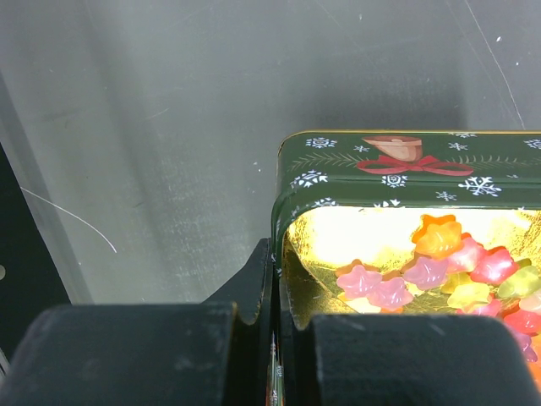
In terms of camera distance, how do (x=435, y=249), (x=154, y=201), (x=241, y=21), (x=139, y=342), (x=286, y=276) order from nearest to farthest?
(x=139, y=342) → (x=286, y=276) → (x=435, y=249) → (x=241, y=21) → (x=154, y=201)

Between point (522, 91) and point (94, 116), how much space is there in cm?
27.3

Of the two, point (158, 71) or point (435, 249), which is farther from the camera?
point (158, 71)

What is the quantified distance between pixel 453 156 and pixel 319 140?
0.049 metres

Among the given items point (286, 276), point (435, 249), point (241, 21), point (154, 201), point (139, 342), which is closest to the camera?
point (139, 342)

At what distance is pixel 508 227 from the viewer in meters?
0.158

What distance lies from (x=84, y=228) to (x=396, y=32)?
9.32 inches

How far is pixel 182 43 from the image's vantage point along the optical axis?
19.3cm

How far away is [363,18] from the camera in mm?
194

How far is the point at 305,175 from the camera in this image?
0.109 meters

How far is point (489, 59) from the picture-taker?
0.671ft

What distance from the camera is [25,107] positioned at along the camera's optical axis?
0.198 metres

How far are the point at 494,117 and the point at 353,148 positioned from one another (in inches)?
5.96

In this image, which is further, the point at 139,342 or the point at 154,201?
the point at 154,201

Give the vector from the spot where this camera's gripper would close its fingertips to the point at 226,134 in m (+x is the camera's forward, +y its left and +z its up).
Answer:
(0.060, 0.032, 0.063)

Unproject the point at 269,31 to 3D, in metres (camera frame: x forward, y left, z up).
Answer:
(0.193, 0.003, 0.101)

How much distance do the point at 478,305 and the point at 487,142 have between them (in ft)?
0.311

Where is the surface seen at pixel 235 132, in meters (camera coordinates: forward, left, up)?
(0.210, 0.025, 0.045)

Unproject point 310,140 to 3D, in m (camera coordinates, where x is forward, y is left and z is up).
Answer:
(0.131, -0.014, 0.025)

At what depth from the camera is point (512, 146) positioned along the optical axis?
121mm

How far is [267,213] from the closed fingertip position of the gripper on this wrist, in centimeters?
7.9

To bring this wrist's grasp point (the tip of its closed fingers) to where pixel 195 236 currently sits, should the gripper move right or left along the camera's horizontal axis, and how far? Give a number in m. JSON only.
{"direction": "left", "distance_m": 0.056}

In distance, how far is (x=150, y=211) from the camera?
222 millimetres

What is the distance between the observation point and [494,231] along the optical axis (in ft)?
0.520

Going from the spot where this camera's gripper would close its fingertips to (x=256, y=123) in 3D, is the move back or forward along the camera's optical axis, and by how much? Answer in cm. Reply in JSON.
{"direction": "forward", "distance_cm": 5.9}

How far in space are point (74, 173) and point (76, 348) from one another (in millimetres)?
213

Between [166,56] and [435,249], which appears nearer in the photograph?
[435,249]
